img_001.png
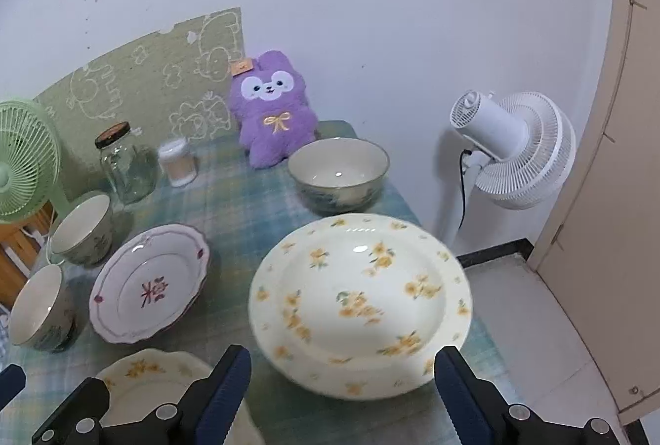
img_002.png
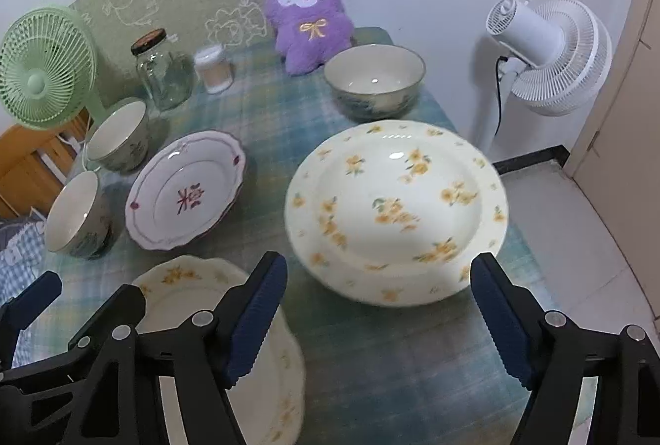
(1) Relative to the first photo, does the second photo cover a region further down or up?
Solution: down
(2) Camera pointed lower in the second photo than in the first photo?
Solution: yes
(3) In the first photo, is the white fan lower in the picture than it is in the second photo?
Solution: yes
